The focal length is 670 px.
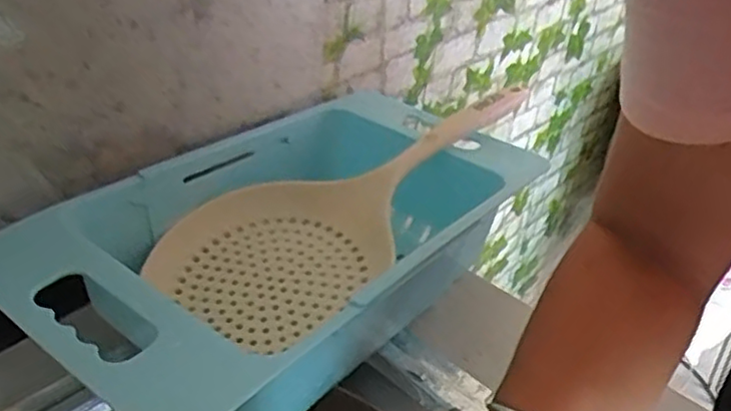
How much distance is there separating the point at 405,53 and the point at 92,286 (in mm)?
383

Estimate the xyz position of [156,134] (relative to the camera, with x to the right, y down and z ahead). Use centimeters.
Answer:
(-14.3, -4.8, 45.8)

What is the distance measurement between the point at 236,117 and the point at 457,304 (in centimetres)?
21.9

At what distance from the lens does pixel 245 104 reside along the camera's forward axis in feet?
1.643

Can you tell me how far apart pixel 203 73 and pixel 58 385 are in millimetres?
216

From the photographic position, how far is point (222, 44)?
457 millimetres

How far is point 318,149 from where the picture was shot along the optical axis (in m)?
0.550

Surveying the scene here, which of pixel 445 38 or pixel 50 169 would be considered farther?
pixel 445 38

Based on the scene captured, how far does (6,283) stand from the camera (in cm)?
33.0

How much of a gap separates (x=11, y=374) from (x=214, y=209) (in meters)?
0.160

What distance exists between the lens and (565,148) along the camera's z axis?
3.476 ft

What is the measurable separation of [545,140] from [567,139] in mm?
83

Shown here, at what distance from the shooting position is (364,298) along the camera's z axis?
0.339 metres

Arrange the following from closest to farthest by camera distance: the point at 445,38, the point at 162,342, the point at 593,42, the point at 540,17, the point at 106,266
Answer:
1. the point at 162,342
2. the point at 106,266
3. the point at 445,38
4. the point at 540,17
5. the point at 593,42

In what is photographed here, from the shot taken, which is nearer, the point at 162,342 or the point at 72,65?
the point at 162,342

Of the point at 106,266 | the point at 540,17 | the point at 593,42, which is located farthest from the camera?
the point at 593,42

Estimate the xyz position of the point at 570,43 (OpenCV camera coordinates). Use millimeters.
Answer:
(278, -219, 906)

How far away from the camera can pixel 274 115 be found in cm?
52.7

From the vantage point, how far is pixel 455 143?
0.504 m

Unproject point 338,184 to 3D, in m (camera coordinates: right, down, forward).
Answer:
(-0.019, -0.015, 0.479)

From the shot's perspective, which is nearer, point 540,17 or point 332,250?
point 332,250

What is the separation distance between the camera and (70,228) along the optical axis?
0.386 metres

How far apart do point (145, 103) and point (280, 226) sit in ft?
0.401
